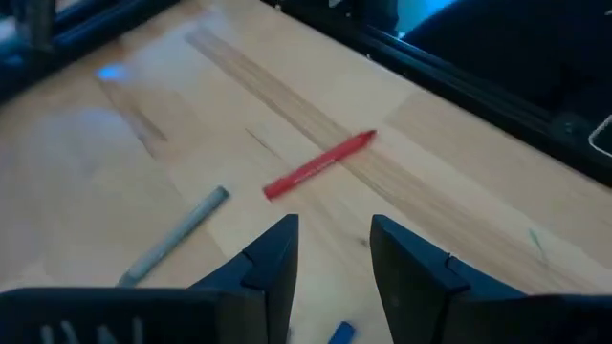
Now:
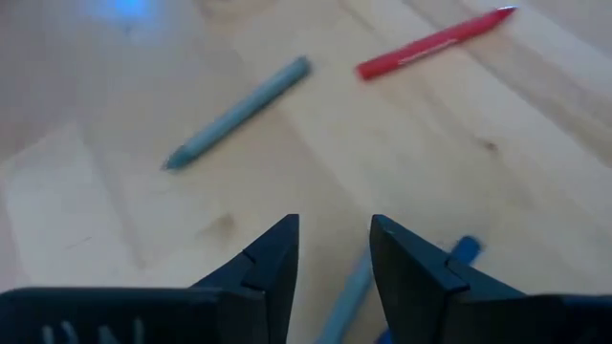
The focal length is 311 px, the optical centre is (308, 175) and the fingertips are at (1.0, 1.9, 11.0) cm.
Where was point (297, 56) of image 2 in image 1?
[216, 186]
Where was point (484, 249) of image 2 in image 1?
[356, 334]
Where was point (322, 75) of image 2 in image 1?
[238, 197]
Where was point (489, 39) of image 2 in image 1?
[361, 155]
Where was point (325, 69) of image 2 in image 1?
[240, 192]
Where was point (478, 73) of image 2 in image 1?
[354, 183]
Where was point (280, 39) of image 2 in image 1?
[206, 170]
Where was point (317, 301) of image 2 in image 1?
out of view
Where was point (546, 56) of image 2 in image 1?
[402, 165]
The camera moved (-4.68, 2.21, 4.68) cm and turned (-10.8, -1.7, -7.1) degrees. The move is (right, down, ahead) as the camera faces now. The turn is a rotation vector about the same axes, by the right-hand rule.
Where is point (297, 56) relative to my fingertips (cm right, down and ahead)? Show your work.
In image 1: (216, 186)
Lens distortion: small
Without the rotation = (216, 186) rotated by (10.8, 1.7, 7.1) degrees = (228, 116)
Disparity in x = 228 - 297 = -69 px
Pixels from centre = 228 - 308 = -80 px
Depth = (focal length · move right - pixels from centre · move ahead) / disparity = (311 · (-4.68) - (-80) · 4.68) / (-69) = (-1455.48 - (-374.4)) / (-69) = -1081.08 / (-69) = 15.7 cm
Right of the camera = (x - centre x) · depth / focal length = (297 - 308) · 15.7 / 311 = -0.6 cm
Down from the camera = (y - centre y) · depth / focal length = (56 - 175) · 15.7 / 311 = -6.0 cm
Offset = (right, down, depth) - fingertips = (-0.6, -6.0, 15.7) - (1.0, 1.9, 11.0) = (-1.6, -7.9, 4.7) cm
If I closed now, would that point be between the fingertips? no
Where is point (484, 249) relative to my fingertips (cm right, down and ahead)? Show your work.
In image 1: (356, 334)
Lens distortion: small
Without the rotation = (356, 334) rotated by (10.8, 1.7, 7.1) degrees = (346, 271)
Disparity in x = 346 - 484 = -138 px
Pixels from centre = 346 - 308 = 38 px
Depth = (focal length · move right - pixels from centre · move ahead) / disparity = (311 · (-4.68) - 38 · 4.68) / (-138) = (-1455.48 - 177.84) / (-138) = -1633.32 / (-138) = 11.8 cm
Right of the camera = (x - centre x) · depth / focal length = (484 - 308) · 11.8 / 311 = 6.7 cm
Down from the camera = (y - centre y) · depth / focal length = (249 - 175) · 11.8 / 311 = 2.8 cm
Offset = (right, down, depth) - fingertips = (6.7, 2.8, 11.8) - (1.0, 1.9, 11.0) = (5.7, 0.9, 0.8) cm
If I closed now, would that point be between the fingertips? no
